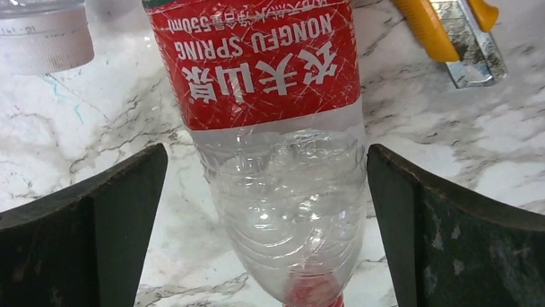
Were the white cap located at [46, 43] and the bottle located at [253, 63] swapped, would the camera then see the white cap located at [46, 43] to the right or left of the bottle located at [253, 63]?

right

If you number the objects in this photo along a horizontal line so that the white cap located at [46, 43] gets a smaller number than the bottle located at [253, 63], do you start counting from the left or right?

left

